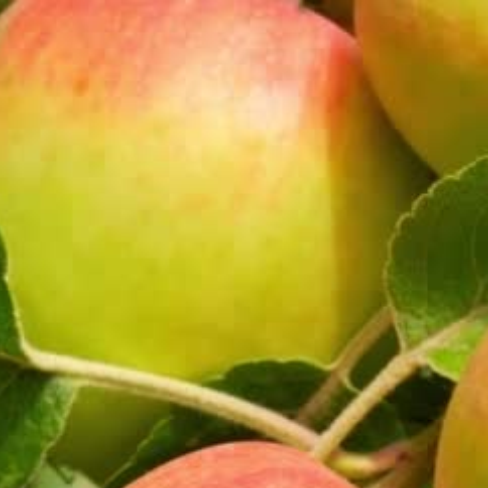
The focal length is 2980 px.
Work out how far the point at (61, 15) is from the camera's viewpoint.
42.5 centimeters.
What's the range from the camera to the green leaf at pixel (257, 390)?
40.9 centimeters.
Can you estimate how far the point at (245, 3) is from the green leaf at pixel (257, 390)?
5.7 centimeters.
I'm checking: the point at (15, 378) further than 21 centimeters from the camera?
Yep.
